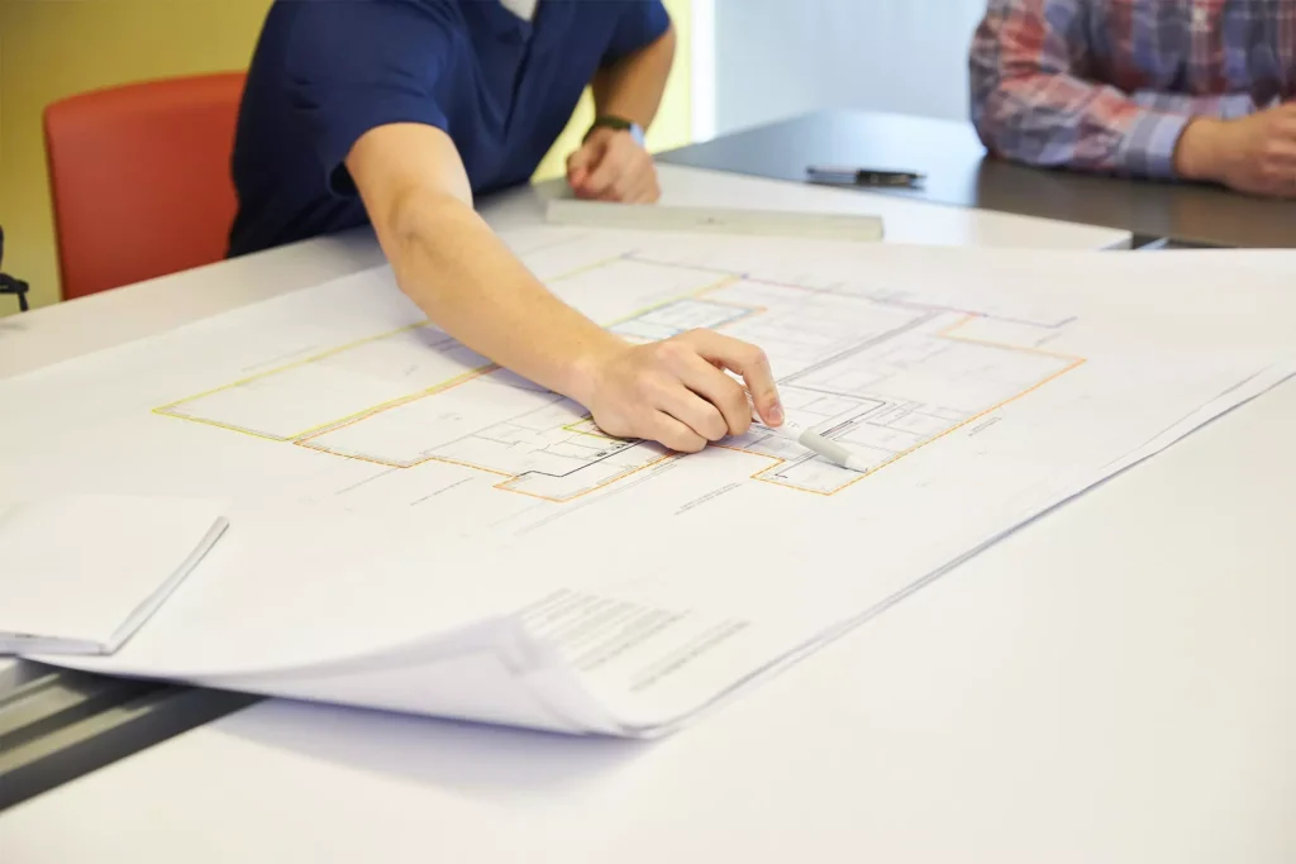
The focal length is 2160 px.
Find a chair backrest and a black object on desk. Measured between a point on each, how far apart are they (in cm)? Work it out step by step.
Chair backrest: pixel (143, 178), depth: about 254.1 cm
Black object on desk: pixel (861, 176), depth: about 253.9 cm
Offset in the image plane: about 84.3 cm
Depth offset = 254.1 - 253.9 = 0.2 cm
Straight-line distance = sqrt(offset in the image plane^2 + depth offset^2) = sqrt(84.3^2 + 0.2^2) = 84.3 cm
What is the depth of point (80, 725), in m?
1.40
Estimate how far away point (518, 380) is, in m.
1.89
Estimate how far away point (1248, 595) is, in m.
1.48
